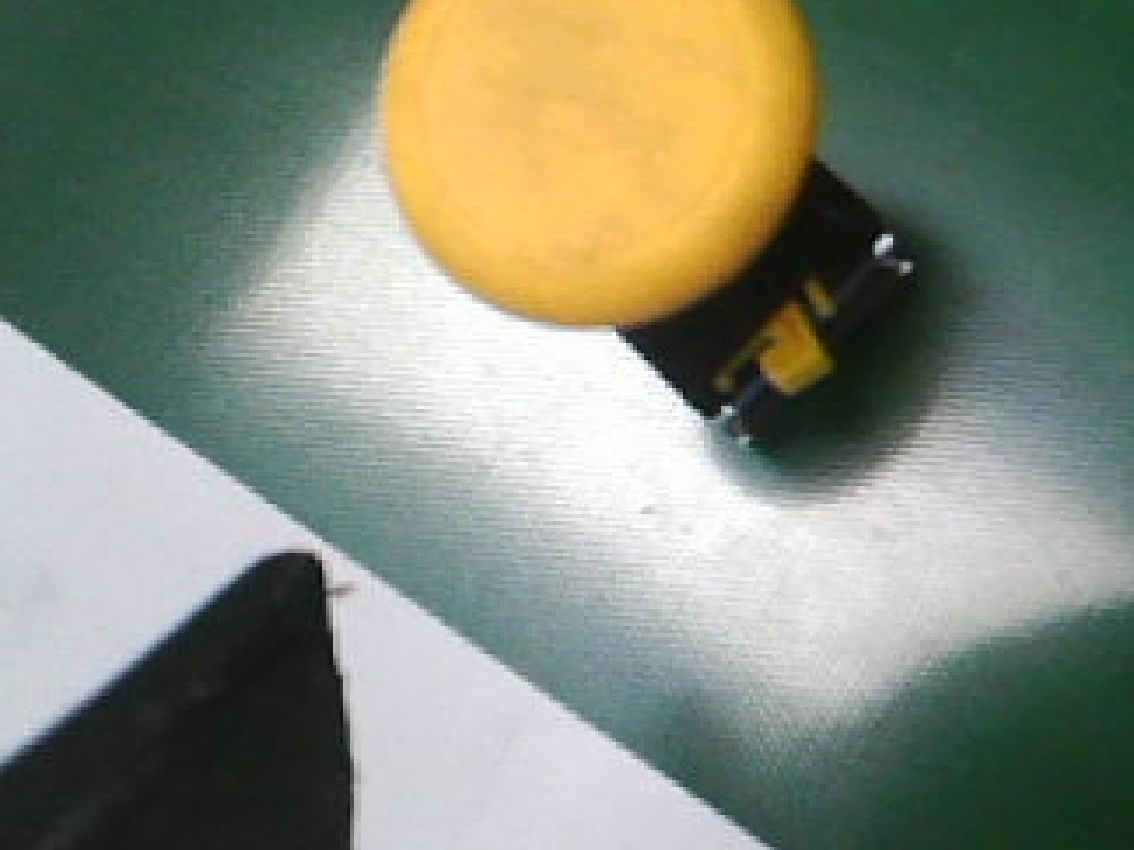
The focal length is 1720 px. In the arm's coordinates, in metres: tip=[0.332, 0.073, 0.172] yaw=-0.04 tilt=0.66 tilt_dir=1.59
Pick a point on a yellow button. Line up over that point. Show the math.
Yellow button: at (596, 113)
Spot straight below the gripper: (899, 695)
Offset right in the picture ≈ -0.022 m
Offset up in the picture ≈ 0.044 m
Picture right, in the arm's axes = (cos(yaw), sin(yaw)) = (cos(-0.04), sin(-0.04)) = (0.999, -0.040)
Picture up, in the arm's axes = (-sin(yaw), cos(yaw)) = (0.040, 0.999)
Move = offset right × picture right + offset up × picture up = -0.022 × (0.999, -0.040) + 0.044 × (0.040, 0.999) = (-0.020, 0.045) m
Target = tip + move = (0.332, 0.073) + (-0.020, 0.045) = (0.312, 0.118) m
Distance to move = √((-0.020)² + 0.045²) = 0.049 m
Lined up already (within 0.02 m)? 0.049 ≥ 0.02, so no
